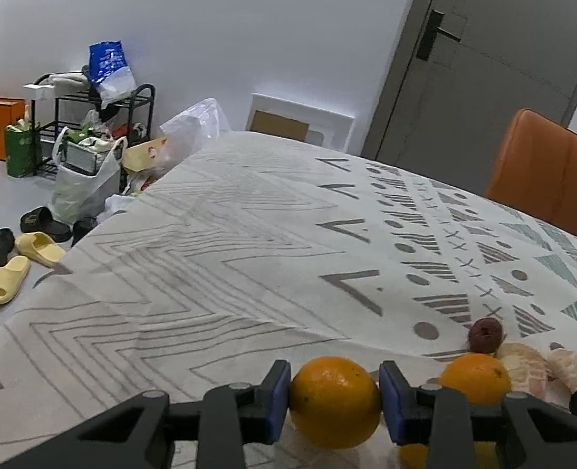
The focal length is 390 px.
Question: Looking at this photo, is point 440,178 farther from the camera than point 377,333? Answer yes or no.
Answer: yes

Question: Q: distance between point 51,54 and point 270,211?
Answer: about 203 centimetres

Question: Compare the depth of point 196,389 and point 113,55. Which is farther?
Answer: point 113,55

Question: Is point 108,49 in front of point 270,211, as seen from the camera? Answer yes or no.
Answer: no

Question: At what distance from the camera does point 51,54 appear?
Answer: about 162 centimetres

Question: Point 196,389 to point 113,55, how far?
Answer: about 180 centimetres

